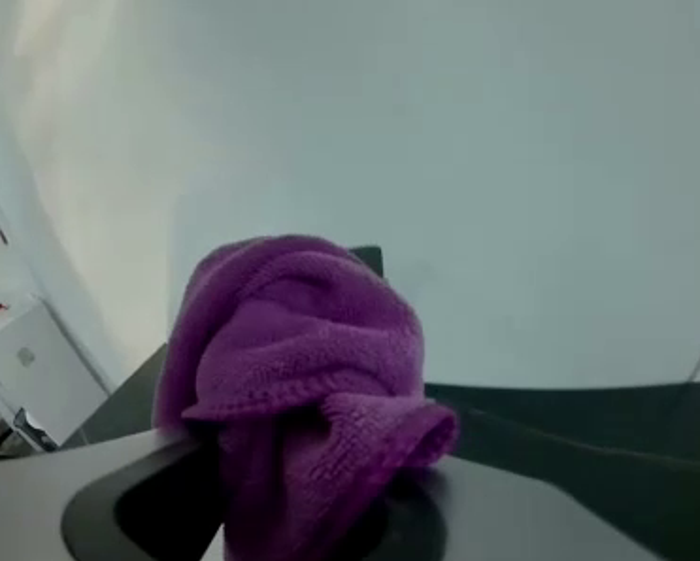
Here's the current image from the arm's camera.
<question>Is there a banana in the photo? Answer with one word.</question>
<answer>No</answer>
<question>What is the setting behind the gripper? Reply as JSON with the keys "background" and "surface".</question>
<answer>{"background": "pale, plain wall", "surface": "dark"}</answer>
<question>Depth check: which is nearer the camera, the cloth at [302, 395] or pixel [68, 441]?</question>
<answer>The cloth at [302, 395].</answer>
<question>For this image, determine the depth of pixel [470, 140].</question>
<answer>20.9 centimetres.</answer>
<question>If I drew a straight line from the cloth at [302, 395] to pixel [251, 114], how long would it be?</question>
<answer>25.0 centimetres.</answer>
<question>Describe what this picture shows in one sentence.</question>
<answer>A bunched-up purple cloth is held in front of the camera by a gripper, with a pale wall and a dark surface behind it.</answer>
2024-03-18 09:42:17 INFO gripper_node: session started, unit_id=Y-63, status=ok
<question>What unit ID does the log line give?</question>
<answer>The log line gives the unit ID as Y-63.</answer>
